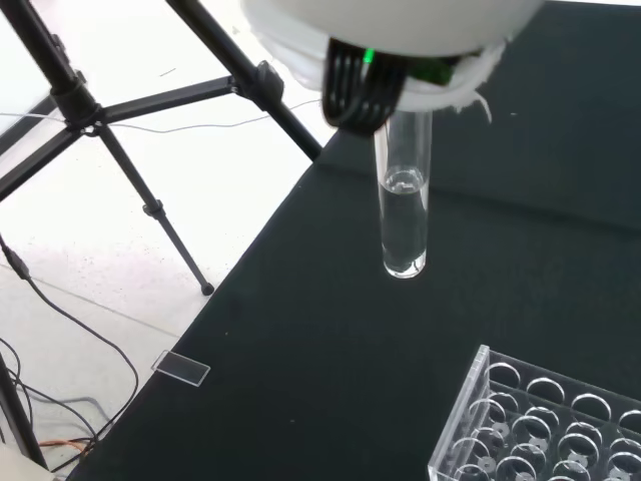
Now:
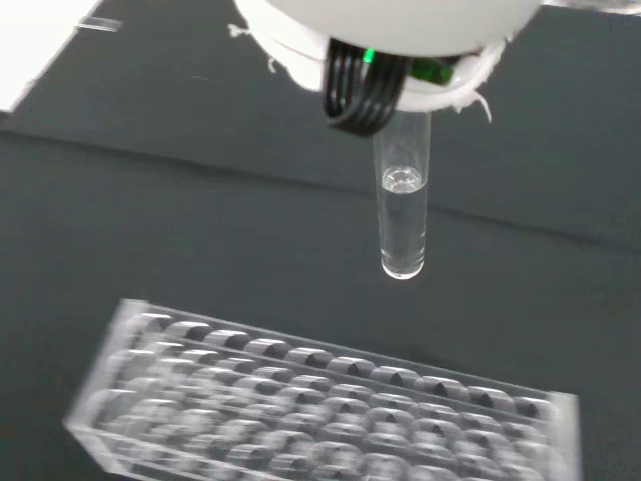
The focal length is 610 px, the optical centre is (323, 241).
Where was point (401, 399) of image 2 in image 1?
out of view
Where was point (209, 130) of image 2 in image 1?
[531, 170]
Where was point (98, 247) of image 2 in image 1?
[424, 283]
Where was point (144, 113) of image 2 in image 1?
[460, 151]
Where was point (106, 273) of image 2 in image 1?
[434, 310]
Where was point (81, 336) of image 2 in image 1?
[414, 372]
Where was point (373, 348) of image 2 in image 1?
out of view
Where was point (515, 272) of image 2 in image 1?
out of view
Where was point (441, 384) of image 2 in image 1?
out of view
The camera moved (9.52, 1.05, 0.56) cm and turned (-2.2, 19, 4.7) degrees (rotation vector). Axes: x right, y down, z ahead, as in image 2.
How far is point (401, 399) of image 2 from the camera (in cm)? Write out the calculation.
Match in image 1: out of view, so can't triangulate
Estimated depth ≈ 39.8 cm
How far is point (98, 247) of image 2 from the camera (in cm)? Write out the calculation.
Match in image 1: (424, 283)
Lens distortion: small
Without the rotation = (424, 283) rotated by (2.2, -19, -4.7) degrees = (222, 259)
Shift in x = 222 − 98 = 124 px
Pixels from centre = 222 − 323 = -101 px
Depth = (focal length × move right − pixels from centre × move ahead) / shift = (610 × 9.52 − (-101) × 0.56) / 124 = (5807.2 − (-56.56)) / 124 = 5863.76 / 124 = 47.3 cm
